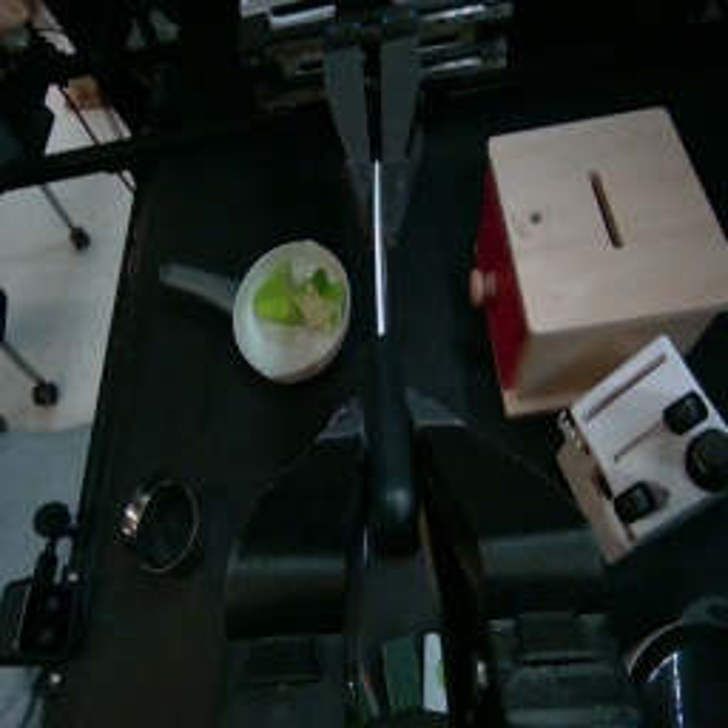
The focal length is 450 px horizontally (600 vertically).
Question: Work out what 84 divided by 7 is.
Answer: It is 12.

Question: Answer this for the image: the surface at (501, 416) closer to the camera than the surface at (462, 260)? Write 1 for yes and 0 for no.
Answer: 1

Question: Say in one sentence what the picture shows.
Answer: The picture shows robot grippers and a black-handled tool over a dark table with a small pan, a metal ring, a wooden box and a white device with black knobs.

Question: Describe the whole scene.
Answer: A robot gripper reaches over a black work surface, with a tool with a black handle and a thin metal shaft between it and another gripper across from it. On the left are a small white pan holding green pieces and a pale star shape, and a shiny metal ring. On the right are a wooden box with a slot in its top and a red front, and a white toy-like device with black knobs.

